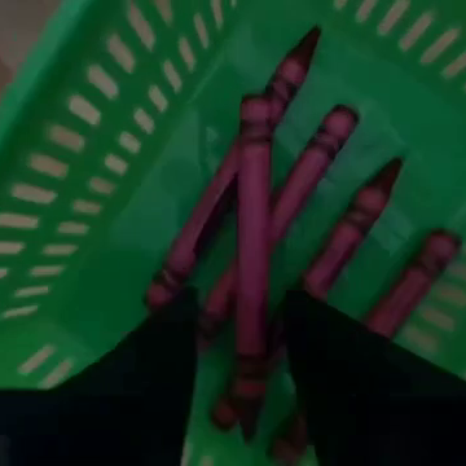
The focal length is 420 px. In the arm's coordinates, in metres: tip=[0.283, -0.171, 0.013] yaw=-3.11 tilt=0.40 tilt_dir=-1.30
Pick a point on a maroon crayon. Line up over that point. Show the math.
Maroon crayon: at (251, 233)
Where the gripper would land: (244, 309)
Error right in the image ≈ 0.002 m
Error up in the image ≈ 0.019 m
Image right, in the arm's axes = (cos(yaw), sin(yaw)) = (cos(-3.11), sin(-3.11)) = (-1.000, -0.032)
Image up, in the arm's axes = (-sin(yaw), cos(yaw)) = (0.032, -1.000)
Move = error right · image right + error up · image up = 0.002 · (-1.000, -0.032) + 0.019 · (0.032, -1.000) = (-0.001, -0.019) m
Target = tip + move = (0.283, -0.171) + (-0.001, -0.019) = (0.282, -0.190) m
Distance to move = √((-0.001)² + (-0.019)²) = 0.019 m
Already lined up (within 0.02 m)? 0.019 < 0.02, so yes
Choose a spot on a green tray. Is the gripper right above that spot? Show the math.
Green tray: at (49, 194)
Where the gripper would land: (244, 309)
Error right in the image ≈ -0.046 m
Error up in the image ≈ 0.028 m
Image right, in the arm's axes = (cos(yaw), sin(yaw)) = (cos(-3.11), sin(-3.11)) = (-1.000, -0.032)
Image up, in the arm's axes = (-sin(yaw), cos(yaw)) = (0.032, -1.000)
Move = error right · image right + error up · image up = -0.046 · (-1.000, -0.032) + 0.028 · (0.032, -1.000) = (0.047, -0.027) m
Target = tip + move = (0.283, -0.171) + (0.047, -0.027) = (0.330, -0.198) m
Distance to move = √(0.047² + (-0.027)²) = 0.054 m
Lined up (within 0.02 m)? 0.054 ≥ 0.02, so no
